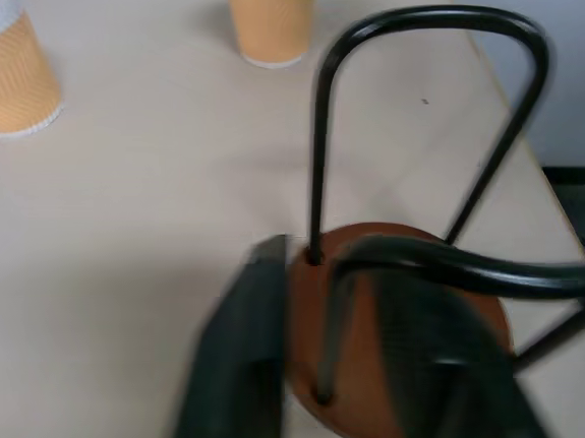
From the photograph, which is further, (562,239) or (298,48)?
(298,48)

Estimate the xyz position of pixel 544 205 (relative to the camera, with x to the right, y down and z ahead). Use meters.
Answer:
(0.144, -0.008, 0.229)

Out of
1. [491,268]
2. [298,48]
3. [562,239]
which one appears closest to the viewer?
[491,268]

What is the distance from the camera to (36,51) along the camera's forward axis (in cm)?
24.1

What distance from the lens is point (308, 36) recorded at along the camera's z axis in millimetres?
303

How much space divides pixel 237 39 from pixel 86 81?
124 millimetres

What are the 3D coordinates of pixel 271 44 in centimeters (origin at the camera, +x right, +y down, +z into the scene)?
(-1.5, -12.7, 28.9)

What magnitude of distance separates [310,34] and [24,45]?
0.19 meters

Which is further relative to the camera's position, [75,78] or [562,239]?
[75,78]

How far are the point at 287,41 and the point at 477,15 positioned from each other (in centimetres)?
20.9

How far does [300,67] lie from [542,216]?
195 mm

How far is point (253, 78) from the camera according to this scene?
0.30 metres

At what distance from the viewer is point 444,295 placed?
0.07 meters

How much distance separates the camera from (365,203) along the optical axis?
0.23 m

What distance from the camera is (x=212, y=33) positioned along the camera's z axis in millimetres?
335

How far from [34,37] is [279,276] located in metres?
0.26

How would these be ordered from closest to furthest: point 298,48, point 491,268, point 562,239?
point 491,268 → point 562,239 → point 298,48

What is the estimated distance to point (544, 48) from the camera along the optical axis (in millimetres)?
103

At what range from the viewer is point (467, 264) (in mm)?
65

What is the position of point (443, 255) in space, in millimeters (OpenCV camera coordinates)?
(26, 6, 68)

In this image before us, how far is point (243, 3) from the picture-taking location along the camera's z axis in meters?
0.27

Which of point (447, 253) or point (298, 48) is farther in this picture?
point (298, 48)
